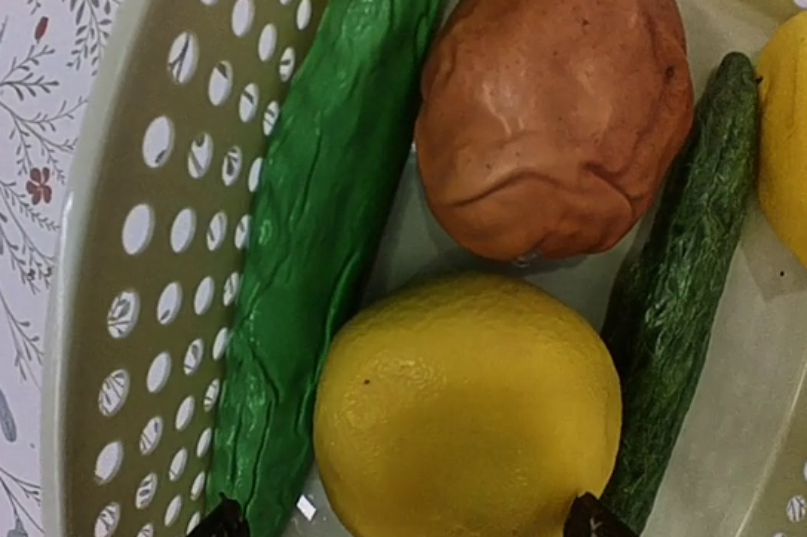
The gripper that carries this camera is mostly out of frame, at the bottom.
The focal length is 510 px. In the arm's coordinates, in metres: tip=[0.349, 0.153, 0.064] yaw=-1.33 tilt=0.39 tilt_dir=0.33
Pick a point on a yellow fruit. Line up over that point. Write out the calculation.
Yellow fruit: pixel (466, 420)
Where the gripper would land: (405, 523)
Error right in the image ≈ 0.012 m
Error up in the image ≈ 0.024 m
Image right, in the arm's axes = (cos(yaw), sin(yaw)) = (cos(-1.33), sin(-1.33)) = (0.238, -0.971)
Image up, in the arm's axes = (-sin(yaw), cos(yaw)) = (0.971, 0.238)
Move = error right · image right + error up · image up = 0.012 · (0.238, -0.971) + 0.024 · (0.971, 0.238) = (0.026, -0.006) m
Goal = tip + move = (0.349, 0.153) + (0.026, -0.006) = (0.375, 0.147) m
Distance to move = √(0.026² + (-0.006)²) = 0.027 m
Already lined up (within 0.02 m)? 0.027 ≥ 0.02, so no
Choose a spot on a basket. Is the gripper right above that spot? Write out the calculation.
Basket: pixel (763, 505)
Where the gripper would land: (405, 523)
Error right in the image ≈ 0.129 m
Error up in the image ≈ -0.040 m, after correcting for the viewing angle (in raw pixels, the point is above the landing spot)
Image right, in the arm's axes = (cos(yaw), sin(yaw)) = (cos(-1.33), sin(-1.33)) = (0.238, -0.971)
Image up, in the arm's axes = (-sin(yaw), cos(yaw)) = (0.971, 0.238)
Move = error right · image right + error up · image up = 0.129 · (0.238, -0.971) + (-0.040) · (0.971, 0.238) = (-0.008, -0.135) m
Goal = tip + move = (0.349, 0.153) + (-0.008, -0.135) = (0.341, 0.018) m
Distance to move = √((-0.008)² + (-0.135)²) = 0.135 m
Lined up (within 0.02 m)? 0.135 ≥ 0.02, so no
